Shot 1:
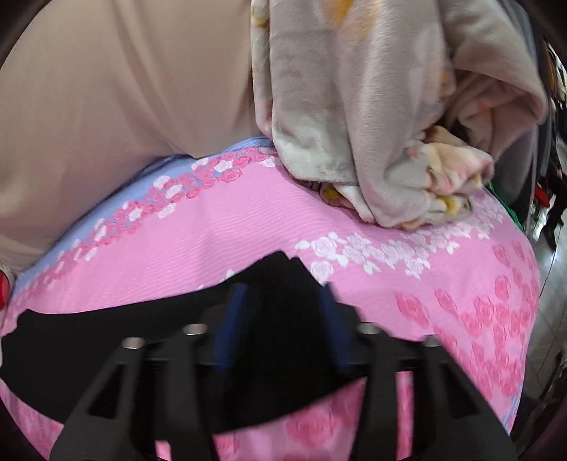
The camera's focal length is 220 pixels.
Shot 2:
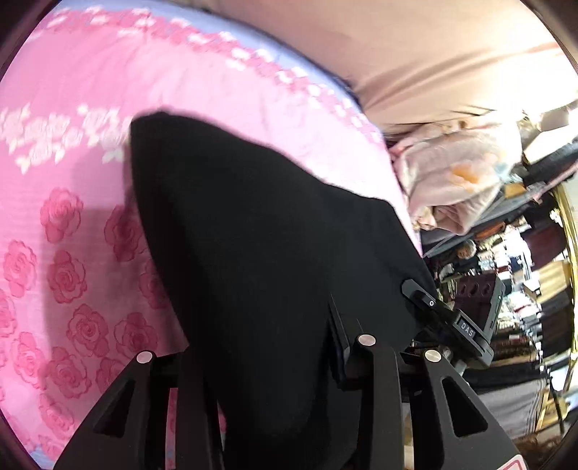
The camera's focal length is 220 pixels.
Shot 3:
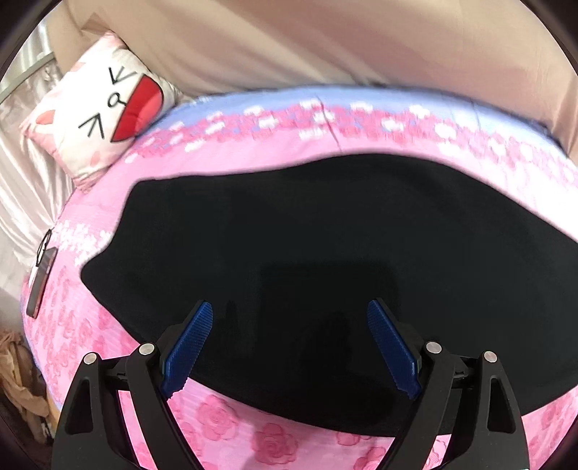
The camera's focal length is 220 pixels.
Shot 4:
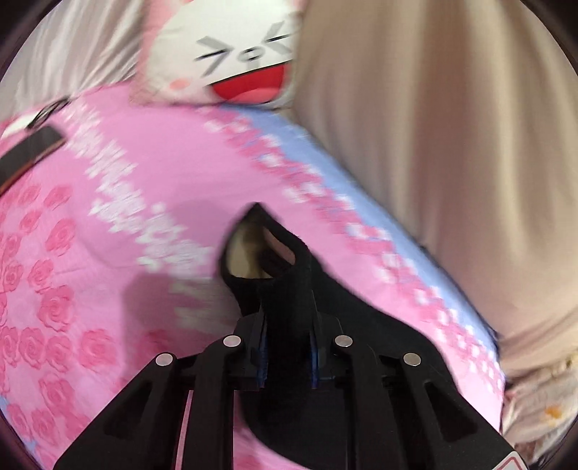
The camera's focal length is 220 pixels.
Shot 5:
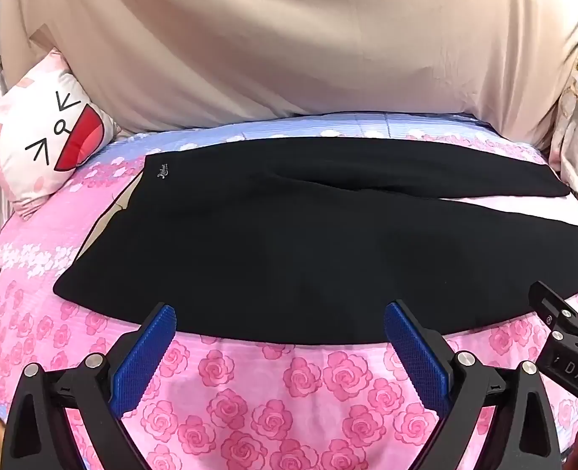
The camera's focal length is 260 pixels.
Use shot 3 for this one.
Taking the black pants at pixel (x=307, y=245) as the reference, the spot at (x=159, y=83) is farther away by 9 inches.
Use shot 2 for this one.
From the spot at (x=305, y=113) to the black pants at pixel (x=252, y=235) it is 13 inches.
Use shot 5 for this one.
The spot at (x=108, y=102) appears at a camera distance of 20 inches.
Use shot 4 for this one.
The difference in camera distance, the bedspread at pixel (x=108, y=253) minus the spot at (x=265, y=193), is -7 inches.
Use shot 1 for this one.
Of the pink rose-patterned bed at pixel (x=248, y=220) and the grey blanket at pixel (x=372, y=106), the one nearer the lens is the grey blanket.
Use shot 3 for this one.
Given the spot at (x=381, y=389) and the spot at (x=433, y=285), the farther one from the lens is the spot at (x=433, y=285).
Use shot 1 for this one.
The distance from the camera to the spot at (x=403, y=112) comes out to 6 inches.
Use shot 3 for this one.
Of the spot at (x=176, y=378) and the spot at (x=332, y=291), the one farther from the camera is the spot at (x=332, y=291).
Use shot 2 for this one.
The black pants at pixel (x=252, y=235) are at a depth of 5 inches.
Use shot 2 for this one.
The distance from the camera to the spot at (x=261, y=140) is 10 inches.
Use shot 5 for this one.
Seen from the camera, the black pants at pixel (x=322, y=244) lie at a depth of 11 inches.
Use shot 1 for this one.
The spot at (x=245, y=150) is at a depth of 16 inches.
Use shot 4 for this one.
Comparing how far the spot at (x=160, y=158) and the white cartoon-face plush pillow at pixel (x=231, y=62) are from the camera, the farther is the white cartoon-face plush pillow at pixel (x=231, y=62).
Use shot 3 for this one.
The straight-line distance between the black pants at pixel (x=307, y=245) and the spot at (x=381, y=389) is 5 inches.
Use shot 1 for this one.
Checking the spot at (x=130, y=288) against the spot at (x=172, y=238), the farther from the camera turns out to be the spot at (x=172, y=238).
